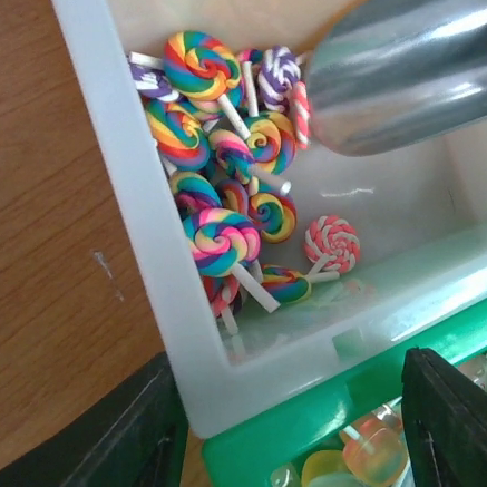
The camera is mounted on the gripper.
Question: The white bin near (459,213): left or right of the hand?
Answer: right

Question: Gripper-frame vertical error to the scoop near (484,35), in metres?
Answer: up: 0.067 metres

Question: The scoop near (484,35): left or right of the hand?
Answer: right

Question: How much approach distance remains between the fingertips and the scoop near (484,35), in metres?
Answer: 0.091 metres

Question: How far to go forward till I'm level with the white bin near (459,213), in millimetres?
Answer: 118 millimetres

